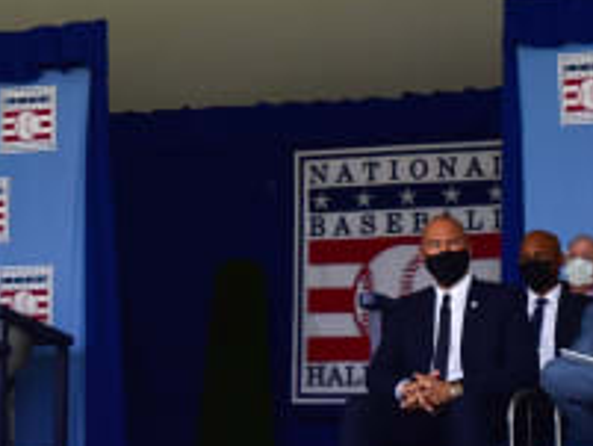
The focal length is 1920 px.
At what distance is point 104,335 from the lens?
7.06 m

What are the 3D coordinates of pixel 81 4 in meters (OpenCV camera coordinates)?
(-0.91, -0.92, 8.08)

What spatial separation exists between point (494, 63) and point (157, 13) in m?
1.43

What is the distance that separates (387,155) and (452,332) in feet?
7.21

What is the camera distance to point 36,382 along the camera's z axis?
7.05 metres

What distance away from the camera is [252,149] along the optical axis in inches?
308

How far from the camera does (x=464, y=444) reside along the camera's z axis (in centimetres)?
515

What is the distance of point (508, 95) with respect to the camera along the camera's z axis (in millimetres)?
6806

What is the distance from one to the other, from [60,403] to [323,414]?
1.25 m

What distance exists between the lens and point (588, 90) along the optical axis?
22.1 ft

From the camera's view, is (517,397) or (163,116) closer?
(517,397)

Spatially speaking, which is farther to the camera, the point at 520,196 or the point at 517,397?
the point at 520,196

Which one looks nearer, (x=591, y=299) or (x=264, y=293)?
(x=591, y=299)

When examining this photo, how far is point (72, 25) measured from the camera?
7.22 m

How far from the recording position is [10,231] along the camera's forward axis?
7192mm

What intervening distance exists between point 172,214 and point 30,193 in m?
0.87

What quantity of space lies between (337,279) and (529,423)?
247cm

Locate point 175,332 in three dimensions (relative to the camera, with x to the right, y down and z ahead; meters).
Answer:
(-0.50, 0.45, 7.83)

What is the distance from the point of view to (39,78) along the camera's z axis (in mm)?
7284

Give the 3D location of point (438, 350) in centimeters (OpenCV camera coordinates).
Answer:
(41, 37, 556)

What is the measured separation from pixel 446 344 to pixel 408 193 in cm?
215
